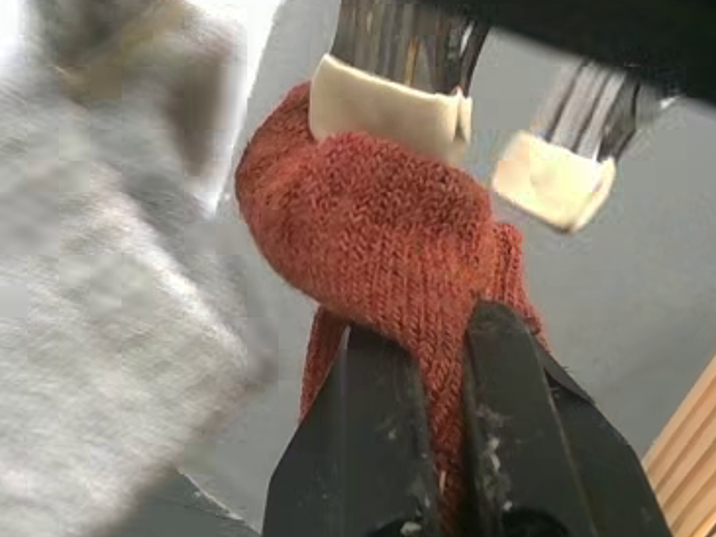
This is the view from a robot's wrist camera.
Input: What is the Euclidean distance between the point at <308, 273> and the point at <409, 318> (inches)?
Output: 0.5 inches.
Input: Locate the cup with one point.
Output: Not found.
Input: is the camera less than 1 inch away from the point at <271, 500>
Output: No.
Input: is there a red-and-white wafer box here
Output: No.
